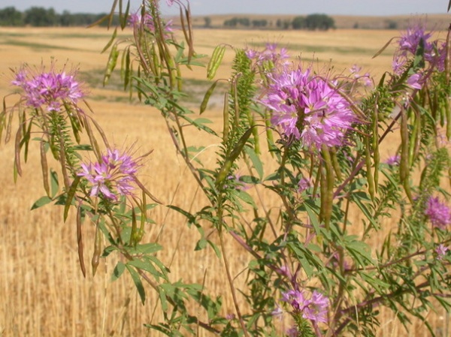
Looking at the purple flower @ x=309, y=109 and the flower head @ x=48, y=88, the one further back is the flower head.
The span of the green seed pod @ x=369, y=167 along its longest direction is 1.6in.
Taking its longest dimension, the curved seed pod @ x=404, y=154 measures about 2.3in.
Lengthwise, the flower head @ x=48, y=88 comes in at around 2.3in.
The range from the camera to the seed pod @ x=327, y=188 is 18.6in.
At full length, the seed pod @ x=327, y=188 measures close to 2.0in.
